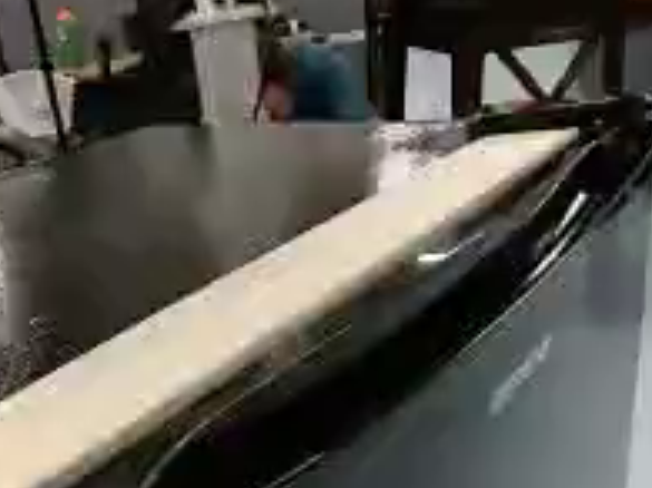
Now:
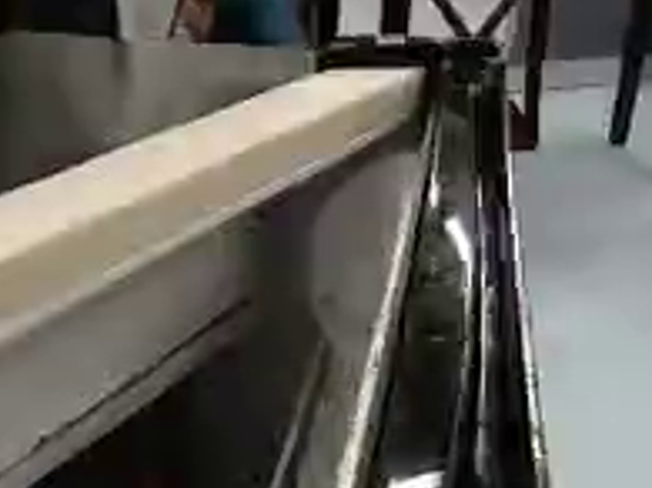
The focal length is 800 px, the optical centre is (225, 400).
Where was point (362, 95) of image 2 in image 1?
[530, 157]
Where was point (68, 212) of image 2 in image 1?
[313, 286]
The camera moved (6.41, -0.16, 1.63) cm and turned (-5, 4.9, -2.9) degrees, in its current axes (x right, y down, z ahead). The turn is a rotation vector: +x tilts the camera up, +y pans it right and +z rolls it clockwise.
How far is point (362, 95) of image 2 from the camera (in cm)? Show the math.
Same point in image 1: (530, 157)
Lens distortion: small
With the camera's turn undone = (530, 157) rotated by (5, -4.9, 2.9) degrees = (475, 101)
Shift in x = 475 − 362 = 113 px
Pixels from centre = 475 − 225 = 250 px
Depth = (focal length × move right − pixels from centre × move ahead) / shift = (800 × 6.41 − 250 × 1.63) / 113 = (5128 − 407.5) / 113 = 4720.5 / 113 = 41.8 cm
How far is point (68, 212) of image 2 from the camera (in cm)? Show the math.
Same point in image 1: (313, 286)
Lens distortion: small
With the camera's turn undone = (313, 286) rotated by (5, -4.9, 2.9) degrees = (253, 218)
Shift in x = 253 − 68 = 185 px
Pixels from centre = 253 − 225 = 28 px
Depth = (focal length × move right − pixels from centre × move ahead) / shift = (800 × 6.41 − 28 × 1.63) / 185 = (5128 − 45.64) / 185 = 5082.36 / 185 = 27.5 cm
